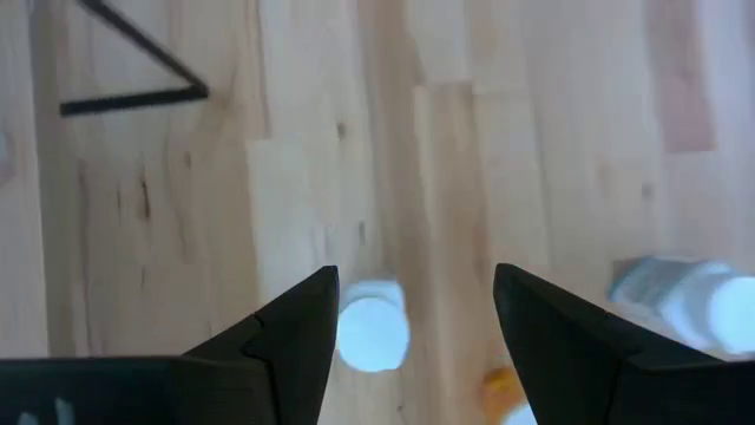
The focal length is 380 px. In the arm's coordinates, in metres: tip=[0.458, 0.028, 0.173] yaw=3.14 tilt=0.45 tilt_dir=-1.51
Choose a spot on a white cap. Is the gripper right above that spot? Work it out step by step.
White cap: at (373, 322)
Spot straight below the gripper: (403, 266)
Offset right in the image: about -0.017 m
Offset up in the image: about -0.027 m
Image right, in the arm's axes = (cos(yaw), sin(yaw)) = (cos(3.14), sin(3.14)) = (-1.000, 0.002)
Image up, in the arm's axes = (-sin(yaw), cos(yaw)) = (-0.002, -1.000)
Move = offset right * image right + offset up * image up = -0.017 * (-1.000, 0.002) + (-0.027) * (-0.002, -1.000) = (0.017, 0.027) m
New position = tip + move = (0.458, 0.028) + (0.017, 0.027) = (0.475, 0.055) m
Distance to move = sqrt(0.017^2 + 0.027^2) = 0.032 m
Lined up (within 0.02 m)? 0.032 >= 0.02, so no
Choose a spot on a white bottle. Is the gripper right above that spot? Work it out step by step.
White bottle: at (690, 293)
Spot straight below the gripper: (403, 266)
Offset right in the image: about 0.158 m
Offset up in the image: about -0.014 m
Image right, in the arm's axes = (cos(yaw), sin(yaw)) = (cos(3.14), sin(3.14)) = (-1.000, 0.002)
Image up, in the arm's axes = (-sin(yaw), cos(yaw)) = (-0.002, -1.000)
Move = offset right * image right + offset up * image up = 0.158 * (-1.000, 0.002) + (-0.014) * (-0.002, -1.000) = (-0.158, 0.014) m
New position = tip + move = (0.458, 0.028) + (-0.158, 0.014) = (0.300, 0.042) m
Distance to move = sqrt((-0.158)^2 + 0.014^2) = 0.159 m
Lined up (within 0.02 m)? 0.159 >= 0.02, so no
